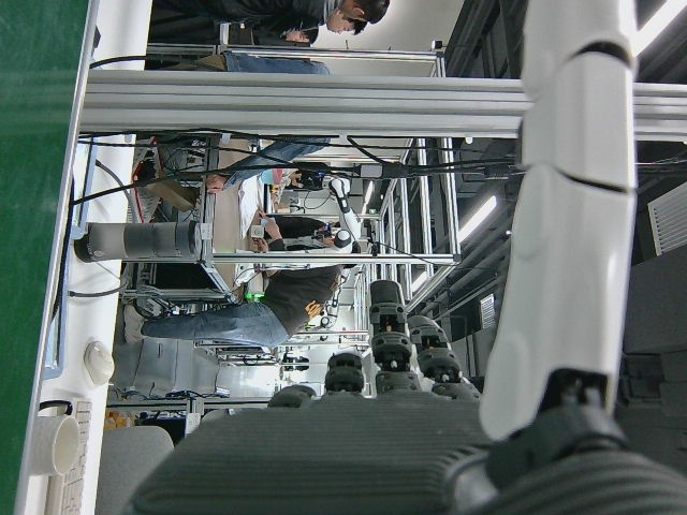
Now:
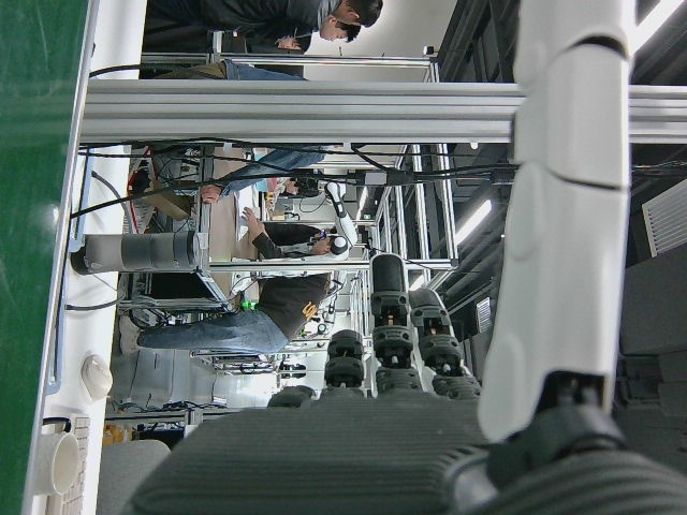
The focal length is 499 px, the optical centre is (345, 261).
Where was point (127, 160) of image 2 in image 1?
[130, 149]
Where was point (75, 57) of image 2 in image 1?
[76, 47]
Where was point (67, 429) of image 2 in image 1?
[68, 412]
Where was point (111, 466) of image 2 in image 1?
[112, 451]
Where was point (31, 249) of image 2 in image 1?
[30, 232]
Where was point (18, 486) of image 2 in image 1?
[15, 457]
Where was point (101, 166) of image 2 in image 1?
[105, 156]
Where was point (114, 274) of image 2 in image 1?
[117, 262]
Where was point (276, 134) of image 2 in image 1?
[277, 126]
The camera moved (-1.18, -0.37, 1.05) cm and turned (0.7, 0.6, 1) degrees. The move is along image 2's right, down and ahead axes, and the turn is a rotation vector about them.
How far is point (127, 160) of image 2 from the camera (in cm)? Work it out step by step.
Same point in image 1: (130, 149)
Lens distortion: small
Corrected for the turn = (130, 149) rotated by (-0.7, -0.6, -1) degrees = (122, 159)
Shift in x = 122 − 127 = -5 px, too small to triangulate
Depth ≈ 111.5 cm
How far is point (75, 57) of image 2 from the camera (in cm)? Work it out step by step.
Same point in image 1: (76, 47)
Lens distortion: small
Corrected for the turn = (76, 47) rotated by (-0.7, -0.6, -1) degrees = (67, 58)
Shift in x = 67 − 75 = -8 px, too small to triangulate
Depth ≈ 35.2 cm
